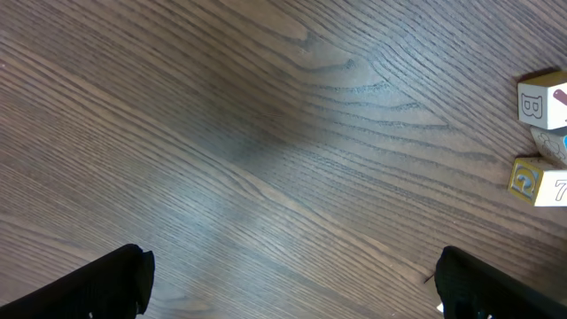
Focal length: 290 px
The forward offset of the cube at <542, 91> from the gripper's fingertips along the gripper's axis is 12.3 centimeters.
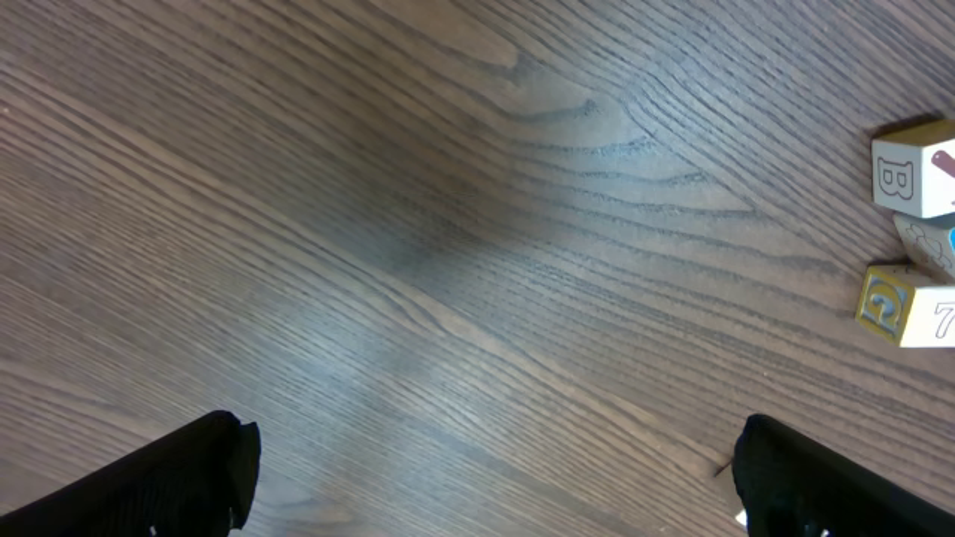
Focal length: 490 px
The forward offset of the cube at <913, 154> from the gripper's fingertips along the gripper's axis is 12.3 centimeters.
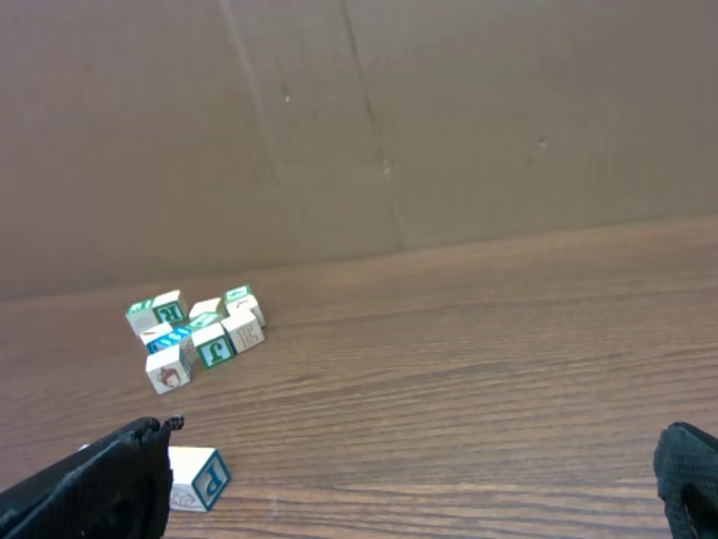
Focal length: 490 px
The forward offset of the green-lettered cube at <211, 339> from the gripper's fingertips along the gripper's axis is 33.4 centimeters.
